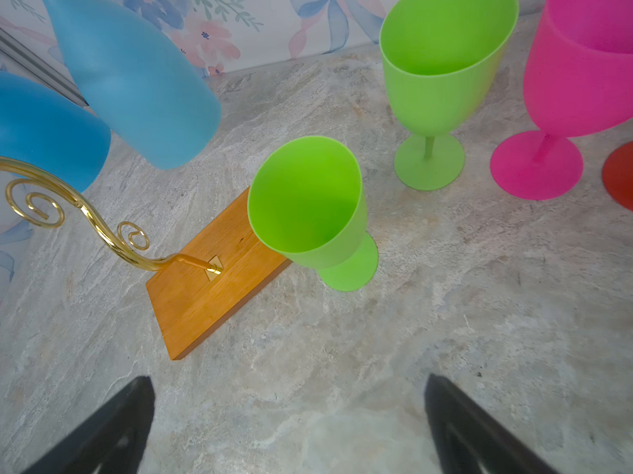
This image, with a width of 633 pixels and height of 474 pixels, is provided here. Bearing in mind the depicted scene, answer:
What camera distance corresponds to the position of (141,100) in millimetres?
181

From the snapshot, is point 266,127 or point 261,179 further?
point 266,127

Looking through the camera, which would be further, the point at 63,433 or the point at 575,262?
the point at 63,433

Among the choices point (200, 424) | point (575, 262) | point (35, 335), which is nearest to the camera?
point (575, 262)

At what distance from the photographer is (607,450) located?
0.241 metres

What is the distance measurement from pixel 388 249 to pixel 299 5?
1.178 ft

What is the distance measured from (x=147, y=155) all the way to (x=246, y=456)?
311 mm

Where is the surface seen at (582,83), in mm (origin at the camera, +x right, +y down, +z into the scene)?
(156, -85, 181)

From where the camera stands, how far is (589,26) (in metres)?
0.214

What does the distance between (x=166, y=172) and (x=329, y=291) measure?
0.363 meters

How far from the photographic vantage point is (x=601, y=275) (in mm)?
273

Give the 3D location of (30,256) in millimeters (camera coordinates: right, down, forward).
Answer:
(-606, 39, 534)

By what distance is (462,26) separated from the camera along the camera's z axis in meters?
0.230

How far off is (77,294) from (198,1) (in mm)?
505

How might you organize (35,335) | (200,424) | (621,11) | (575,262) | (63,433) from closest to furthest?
(621,11) → (575,262) → (200,424) → (63,433) → (35,335)

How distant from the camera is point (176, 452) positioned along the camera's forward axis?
12.99 inches

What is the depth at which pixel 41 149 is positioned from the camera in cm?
20.4

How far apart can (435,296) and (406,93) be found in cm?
19.1

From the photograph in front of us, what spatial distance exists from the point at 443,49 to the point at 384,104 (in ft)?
0.464

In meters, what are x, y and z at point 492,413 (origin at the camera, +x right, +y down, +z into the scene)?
(0.152, 0.144, 0.264)

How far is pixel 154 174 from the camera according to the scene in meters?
0.488

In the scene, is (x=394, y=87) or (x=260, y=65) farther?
(x=260, y=65)

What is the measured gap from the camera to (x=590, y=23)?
0.213 m
